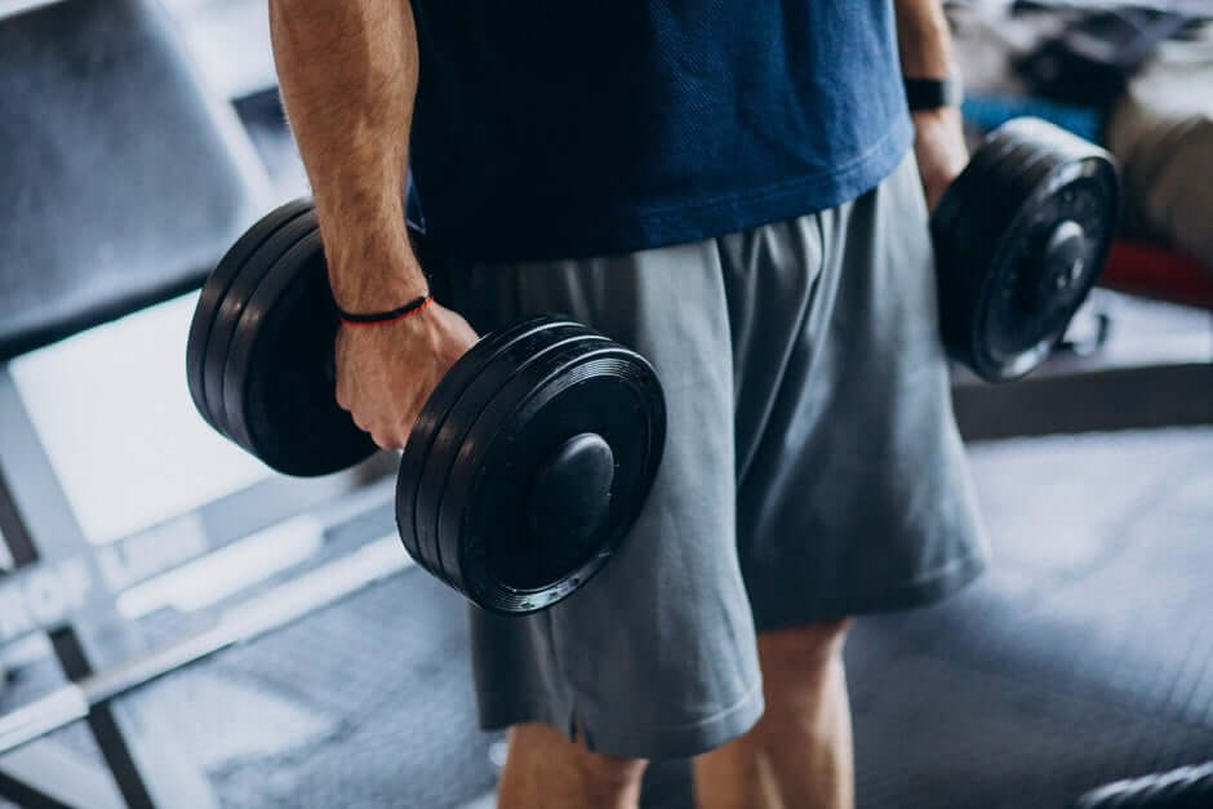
How far does the dumbbell end cap near (572,490) lie from the point of view of this shot? (Unit: meters)

1.21 m

How far does the dumbbell near (469,444) lie from the point of view of this shot? (Unit: meters)

1.17 m

How far does the dumbbell weight plate near (518,458) lie from the point of view of this shot? (Unit: meters)

1.20 m

How far does the gray shorts lie from the point of view of this shot? (Unit: meters)

1.40 m

How far does the red braided bracelet lie from the point of view of this shot? (Unit: meters)

1.20 m

Compute the real length of the dumbbell end cap near (572,490). (Unit: meters)

0.08 m

Tell me how long the red braided bracelet is, end to end. (Unit: meters)

0.06 m

